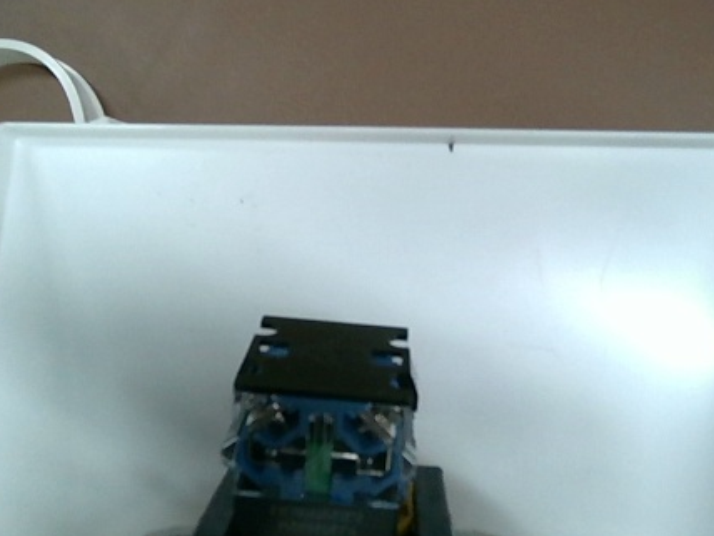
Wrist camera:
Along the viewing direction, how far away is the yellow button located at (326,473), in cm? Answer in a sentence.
Its depth is about 12.7 cm.
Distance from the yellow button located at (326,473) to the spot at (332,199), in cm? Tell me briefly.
Approximately 10.1 cm.
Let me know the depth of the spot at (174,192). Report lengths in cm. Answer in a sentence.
It's about 21.9 cm away.
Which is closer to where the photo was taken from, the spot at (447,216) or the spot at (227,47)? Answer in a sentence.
The spot at (447,216) is closer.
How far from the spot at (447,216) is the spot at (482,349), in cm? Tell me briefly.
About 4.2 cm.
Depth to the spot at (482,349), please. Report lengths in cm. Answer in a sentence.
The depth is 19.5 cm.
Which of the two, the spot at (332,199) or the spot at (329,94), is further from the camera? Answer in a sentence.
The spot at (329,94) is the more distant one.
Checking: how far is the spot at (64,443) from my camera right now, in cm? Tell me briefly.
Depth: 22.5 cm.
